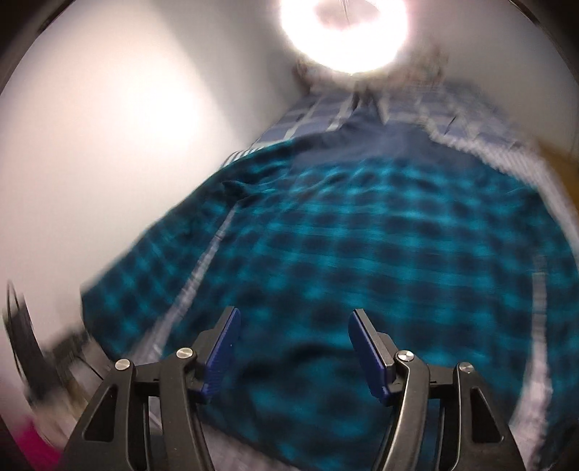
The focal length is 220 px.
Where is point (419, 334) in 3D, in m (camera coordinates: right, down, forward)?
(0.147, 0.095, 0.204)

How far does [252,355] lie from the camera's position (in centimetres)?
24.8

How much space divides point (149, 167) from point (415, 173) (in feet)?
2.008

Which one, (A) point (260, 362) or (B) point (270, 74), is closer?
(A) point (260, 362)

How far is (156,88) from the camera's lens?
1.356ft

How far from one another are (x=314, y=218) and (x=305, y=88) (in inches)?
42.23

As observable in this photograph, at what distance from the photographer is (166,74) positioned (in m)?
0.418

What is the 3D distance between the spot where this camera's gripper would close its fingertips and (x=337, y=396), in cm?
14.3

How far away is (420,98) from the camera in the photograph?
59.5 cm

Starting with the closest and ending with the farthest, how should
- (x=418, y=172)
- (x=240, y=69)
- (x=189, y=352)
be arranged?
(x=189, y=352)
(x=418, y=172)
(x=240, y=69)

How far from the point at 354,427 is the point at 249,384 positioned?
0.128m

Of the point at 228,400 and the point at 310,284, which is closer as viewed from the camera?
the point at 228,400

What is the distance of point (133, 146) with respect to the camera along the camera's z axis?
1.403 ft

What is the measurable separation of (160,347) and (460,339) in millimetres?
428

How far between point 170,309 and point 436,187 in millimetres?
496

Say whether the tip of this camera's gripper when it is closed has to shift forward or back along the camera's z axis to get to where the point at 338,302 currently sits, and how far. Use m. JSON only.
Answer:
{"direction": "forward", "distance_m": 0.132}

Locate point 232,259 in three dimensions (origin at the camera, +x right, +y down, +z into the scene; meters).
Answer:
(-0.091, 0.020, 0.371)

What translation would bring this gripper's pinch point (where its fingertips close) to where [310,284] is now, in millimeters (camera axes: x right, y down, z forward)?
(30, 11, 161)

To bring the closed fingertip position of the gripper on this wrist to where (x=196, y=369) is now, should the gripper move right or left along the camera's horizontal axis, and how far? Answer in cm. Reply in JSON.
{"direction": "left", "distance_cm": 3.5}

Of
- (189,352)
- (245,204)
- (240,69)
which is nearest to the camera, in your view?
(189,352)

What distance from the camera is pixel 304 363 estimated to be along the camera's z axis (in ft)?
0.743

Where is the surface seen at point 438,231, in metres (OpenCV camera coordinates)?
(0.209, -0.023, 0.258)

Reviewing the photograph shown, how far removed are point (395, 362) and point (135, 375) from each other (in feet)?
0.331

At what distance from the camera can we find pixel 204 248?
413mm

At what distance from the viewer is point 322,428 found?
6.94 inches

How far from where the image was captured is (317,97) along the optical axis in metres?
0.848

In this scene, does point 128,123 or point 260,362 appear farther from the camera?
point 128,123
